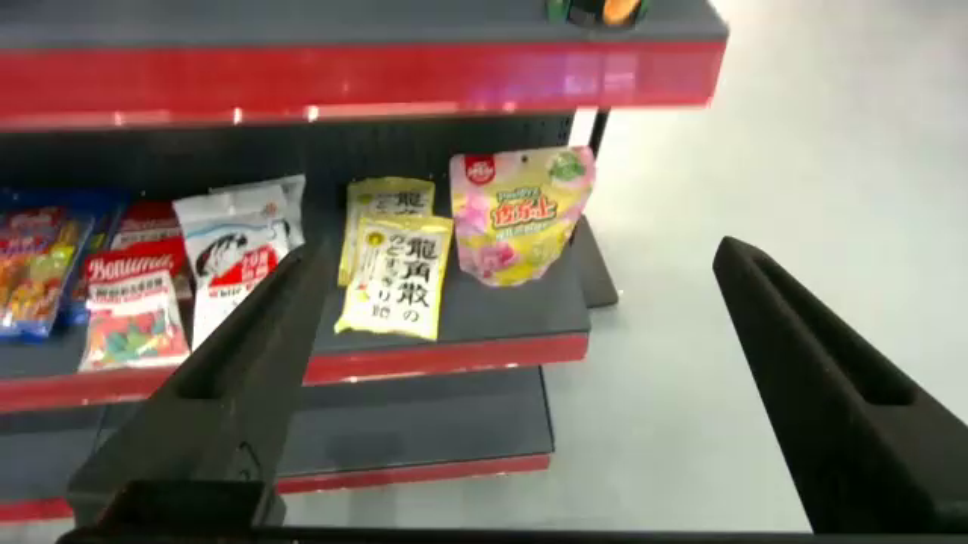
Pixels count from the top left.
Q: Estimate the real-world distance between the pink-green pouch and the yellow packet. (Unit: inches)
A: roughly 7.4 in
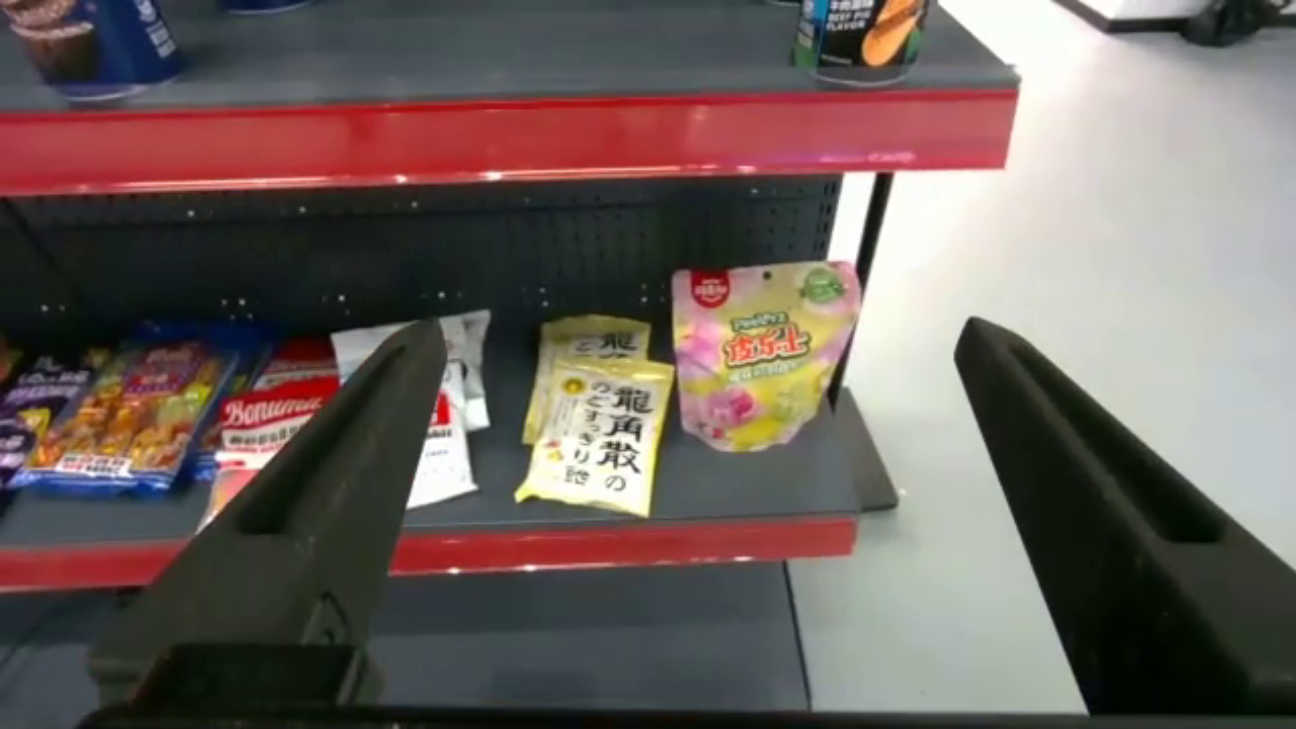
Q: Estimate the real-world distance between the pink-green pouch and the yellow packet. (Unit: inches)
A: roughly 7.3 in
